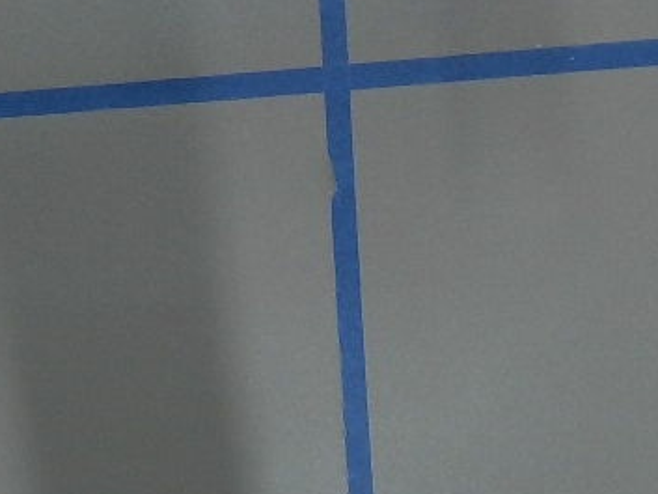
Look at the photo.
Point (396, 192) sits 34.2 cm from the camera.
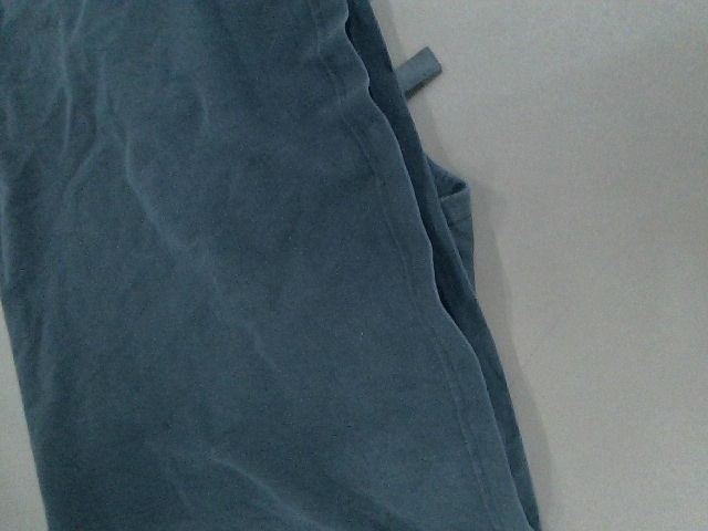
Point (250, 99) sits 31.3 cm from the camera.
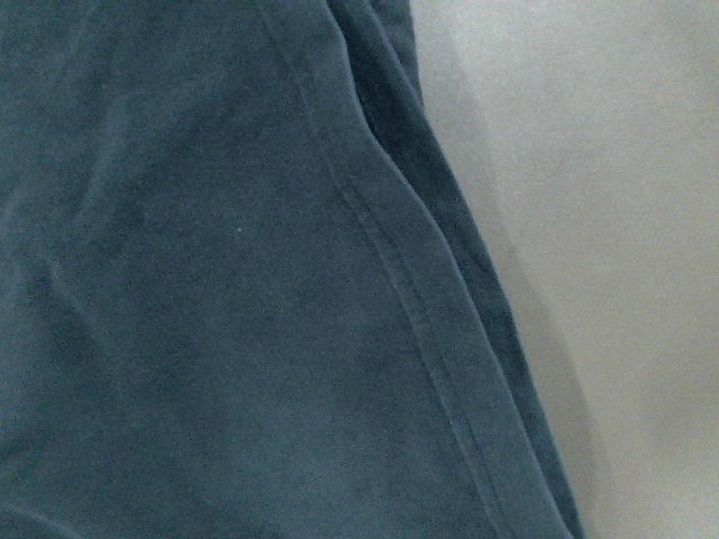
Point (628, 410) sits 15.8 cm from the camera.
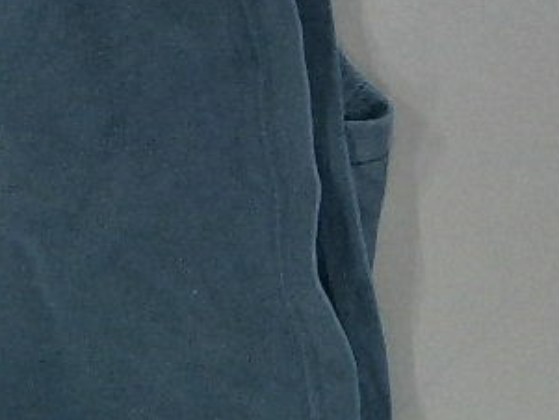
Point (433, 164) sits 31.6 cm from the camera.
